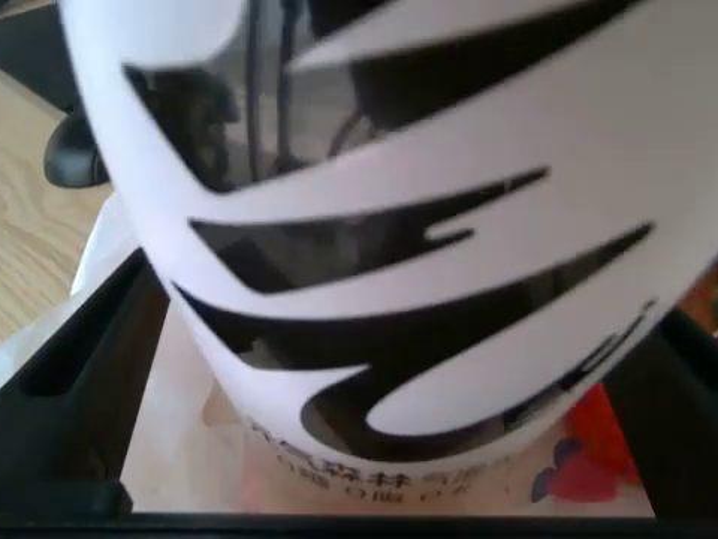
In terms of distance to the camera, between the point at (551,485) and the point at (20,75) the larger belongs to the point at (20,75).
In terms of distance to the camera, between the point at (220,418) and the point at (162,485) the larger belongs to the point at (220,418).
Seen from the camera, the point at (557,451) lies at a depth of 0.162 m.
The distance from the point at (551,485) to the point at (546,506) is 0.006 m.
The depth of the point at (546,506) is 0.155 m.
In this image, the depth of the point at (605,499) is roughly 0.155 m.
